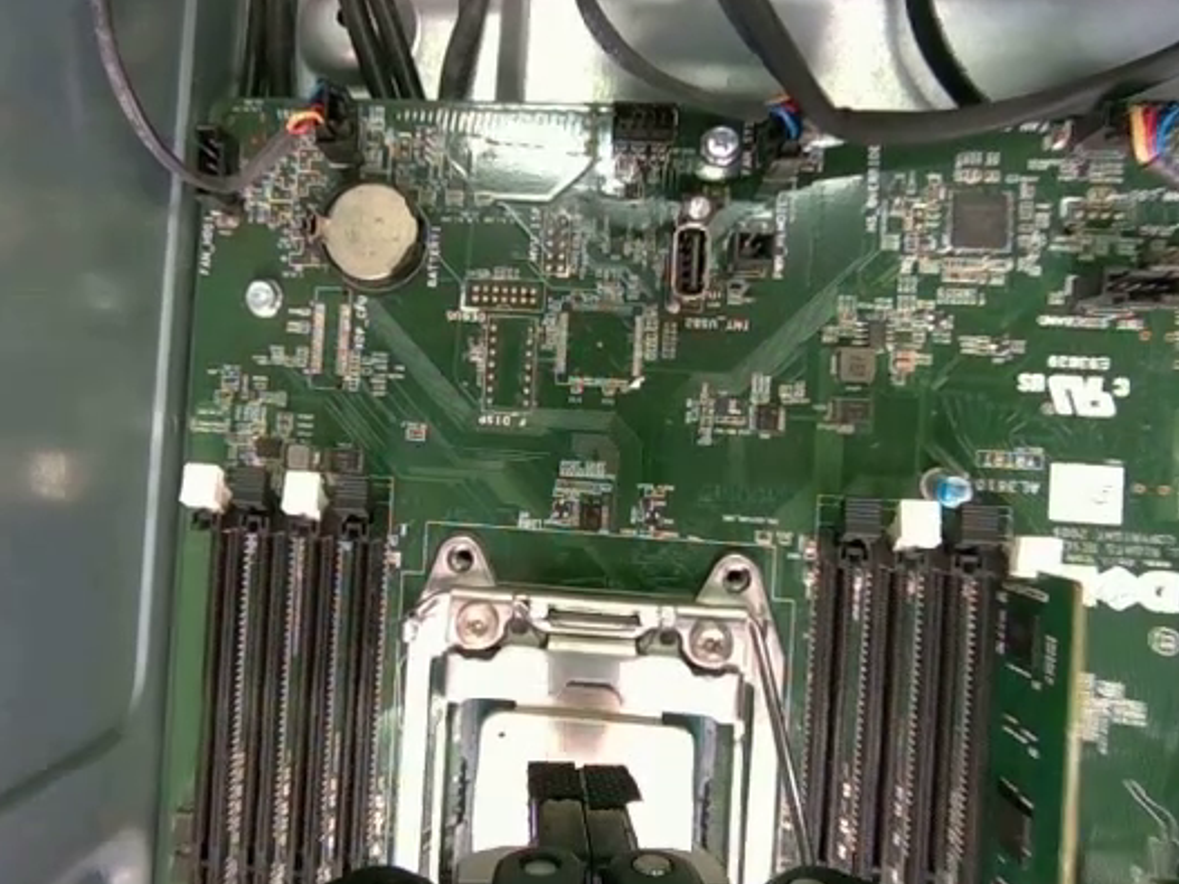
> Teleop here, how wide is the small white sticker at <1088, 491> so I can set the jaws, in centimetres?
Just about 1.4 centimetres.
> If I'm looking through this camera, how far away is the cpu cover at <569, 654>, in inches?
Somewhere near 6.9 inches.
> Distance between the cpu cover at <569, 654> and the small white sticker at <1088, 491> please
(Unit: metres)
0.107 metres
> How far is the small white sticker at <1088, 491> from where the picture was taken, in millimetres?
Somewhere near 171 millimetres.
